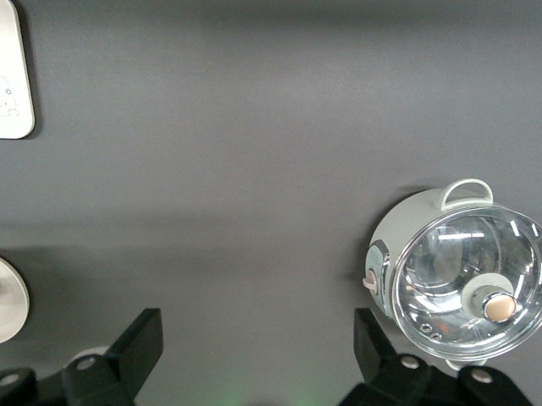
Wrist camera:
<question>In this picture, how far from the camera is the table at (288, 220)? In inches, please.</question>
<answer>22.7 in, roughly.</answer>
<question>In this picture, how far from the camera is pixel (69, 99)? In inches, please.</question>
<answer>20.9 in, roughly.</answer>
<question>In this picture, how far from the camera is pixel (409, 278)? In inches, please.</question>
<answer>22.1 in, roughly.</answer>
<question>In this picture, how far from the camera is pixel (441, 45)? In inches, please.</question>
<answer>20.0 in, roughly.</answer>
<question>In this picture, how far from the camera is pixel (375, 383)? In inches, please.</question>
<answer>3.7 in, roughly.</answer>
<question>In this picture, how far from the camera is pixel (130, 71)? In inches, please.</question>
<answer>20.5 in, roughly.</answer>
